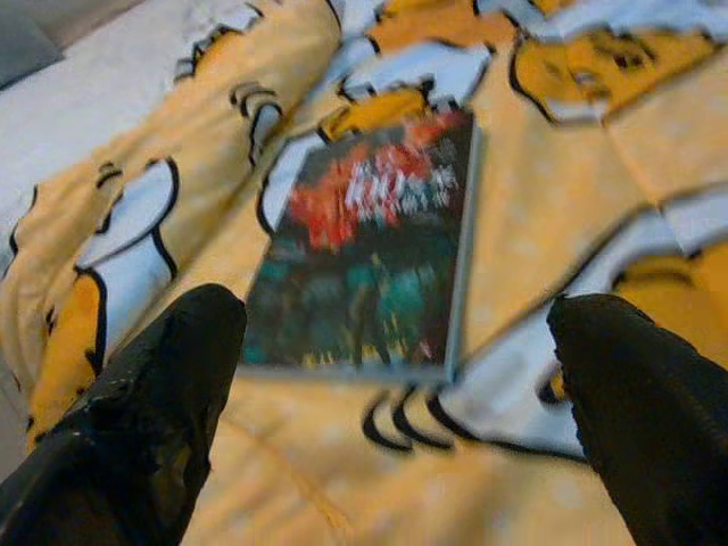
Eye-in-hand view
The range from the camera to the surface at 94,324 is 31 cm.
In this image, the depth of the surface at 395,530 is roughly 19 cm.
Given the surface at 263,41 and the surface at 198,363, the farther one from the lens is the surface at 263,41.
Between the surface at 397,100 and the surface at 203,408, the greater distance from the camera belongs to the surface at 397,100.
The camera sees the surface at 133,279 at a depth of 32 cm.
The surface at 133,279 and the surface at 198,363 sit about 28 cm from each other.
